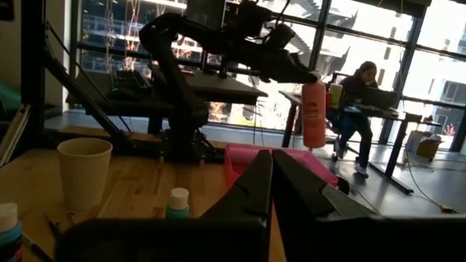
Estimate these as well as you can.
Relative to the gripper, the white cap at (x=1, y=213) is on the left.
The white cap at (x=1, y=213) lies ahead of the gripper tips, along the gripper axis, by 14 cm.
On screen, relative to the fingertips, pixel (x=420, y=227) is lower.
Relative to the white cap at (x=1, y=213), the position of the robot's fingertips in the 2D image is higher.
